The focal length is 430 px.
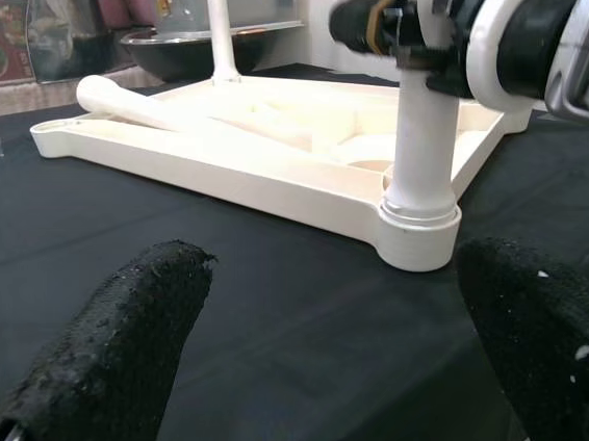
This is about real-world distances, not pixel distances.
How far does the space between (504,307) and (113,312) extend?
2.74 inches

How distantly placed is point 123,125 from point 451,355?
437 mm

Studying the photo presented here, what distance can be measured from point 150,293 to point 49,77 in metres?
1.155

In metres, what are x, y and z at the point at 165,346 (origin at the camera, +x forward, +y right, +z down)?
(0.077, -0.023, 0.023)

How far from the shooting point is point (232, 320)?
0.826 ft

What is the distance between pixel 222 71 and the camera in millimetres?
723

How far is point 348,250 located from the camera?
0.311 meters

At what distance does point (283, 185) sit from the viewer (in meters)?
0.344

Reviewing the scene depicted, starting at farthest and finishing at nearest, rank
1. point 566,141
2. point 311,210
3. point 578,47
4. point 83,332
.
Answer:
point 566,141, point 311,210, point 578,47, point 83,332

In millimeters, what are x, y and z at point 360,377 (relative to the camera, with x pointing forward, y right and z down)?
(212, 33, 79)

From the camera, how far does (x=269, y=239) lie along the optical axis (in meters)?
0.329

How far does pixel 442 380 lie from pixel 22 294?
0.269m

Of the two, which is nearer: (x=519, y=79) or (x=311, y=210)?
(x=519, y=79)

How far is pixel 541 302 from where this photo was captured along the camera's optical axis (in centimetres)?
7.1

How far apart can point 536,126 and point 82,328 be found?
599 millimetres

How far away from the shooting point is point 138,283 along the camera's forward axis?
0.243 feet

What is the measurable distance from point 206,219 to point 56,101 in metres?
0.890

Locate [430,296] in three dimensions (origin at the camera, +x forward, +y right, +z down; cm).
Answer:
(26.0, 8.4, 4.8)

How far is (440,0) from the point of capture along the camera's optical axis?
0.641 ft

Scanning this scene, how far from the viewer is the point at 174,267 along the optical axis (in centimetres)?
8.4

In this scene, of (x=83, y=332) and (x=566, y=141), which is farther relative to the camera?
(x=566, y=141)

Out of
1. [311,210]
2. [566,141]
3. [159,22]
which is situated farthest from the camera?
[159,22]

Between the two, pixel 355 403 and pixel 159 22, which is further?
pixel 159 22
